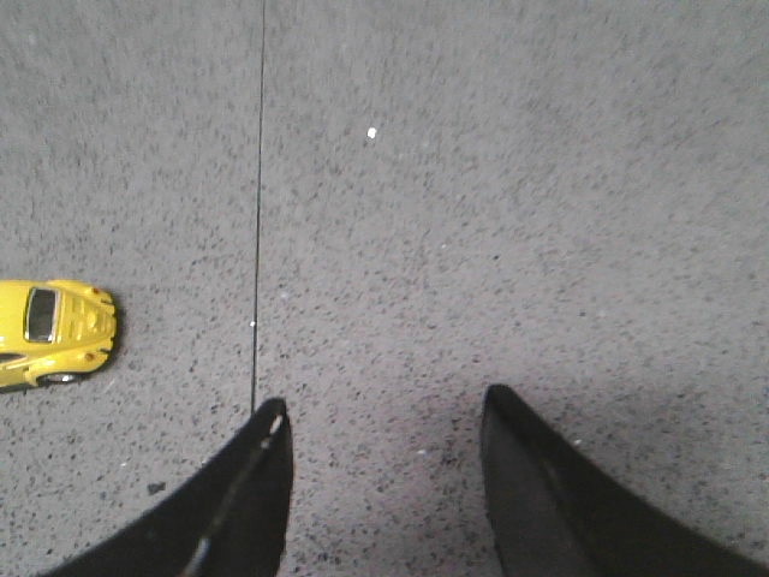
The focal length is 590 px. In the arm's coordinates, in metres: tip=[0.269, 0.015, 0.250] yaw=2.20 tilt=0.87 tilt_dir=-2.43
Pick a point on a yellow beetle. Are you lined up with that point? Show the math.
Yellow beetle: at (57, 323)
Spot straight below the gripper: (433, 522)
Offset right in the picture ≈ -0.157 m
Offset up in the picture ≈ 0.081 m
Picture right, in the arm's axes = (cos(yaw), sin(yaw)) = (cos(2.20), sin(2.20)) = (-0.589, 0.808)
Picture up, in the arm's axes = (-sin(yaw), cos(yaw)) = (-0.808, -0.589)
Move = offset right × picture right + offset up × picture up = -0.157 × (-0.589, 0.808) + 0.081 × (-0.808, -0.589) = (0.027, -0.175) m
Target = tip + move = (0.269, 0.015) + (0.027, -0.175) = (0.296, -0.160) m
Distance to move = √(0.027² + (-0.175)²) = 0.177 m
Lined up (within 0.02 m)? 0.177 ≥ 0.02, so no
